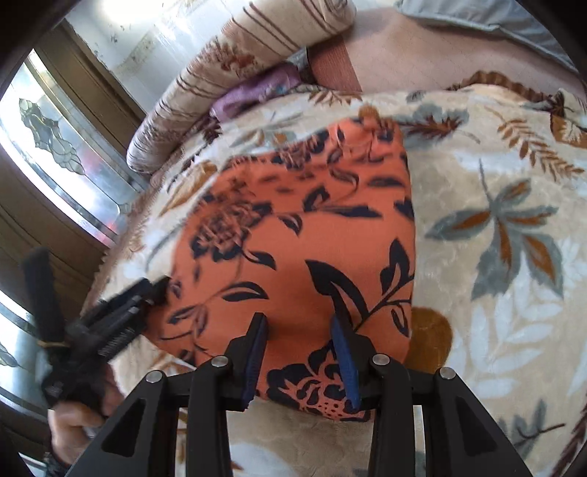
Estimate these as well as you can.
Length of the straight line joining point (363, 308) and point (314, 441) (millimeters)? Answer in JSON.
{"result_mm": 104}
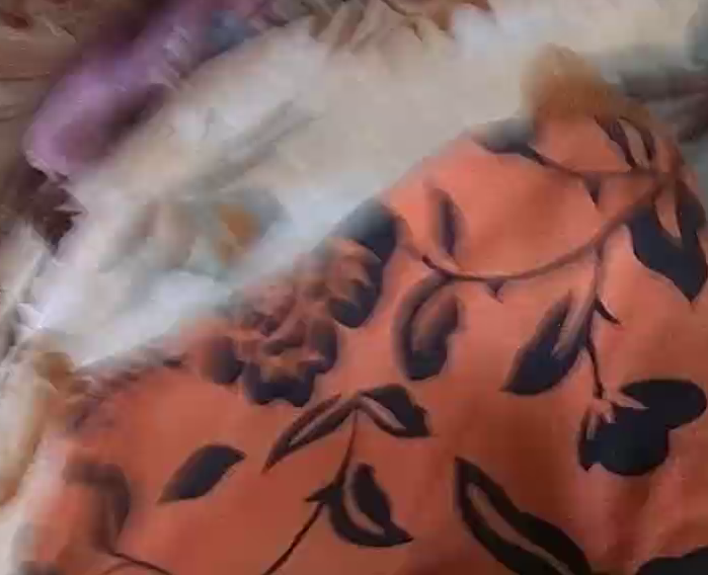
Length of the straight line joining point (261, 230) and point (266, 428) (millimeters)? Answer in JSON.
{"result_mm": 156}
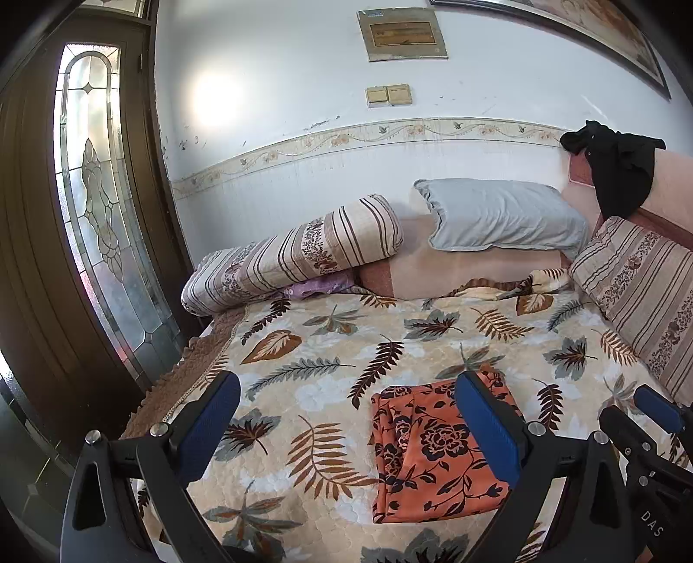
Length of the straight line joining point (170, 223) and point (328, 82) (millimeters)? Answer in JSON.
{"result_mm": 933}
